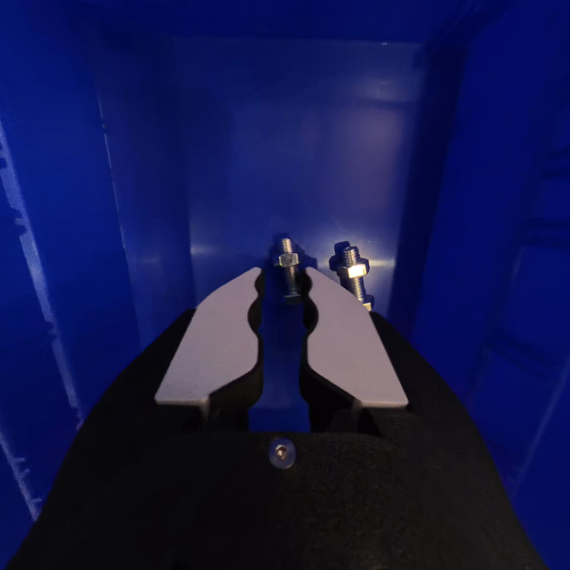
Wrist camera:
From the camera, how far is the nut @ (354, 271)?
5.2 in
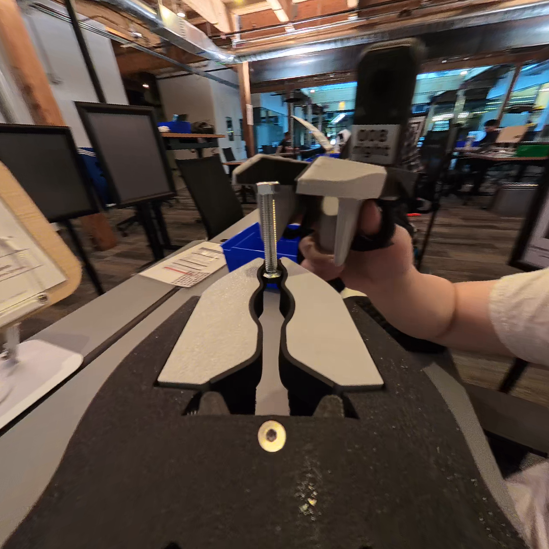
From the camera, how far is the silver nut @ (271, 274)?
4.6 in
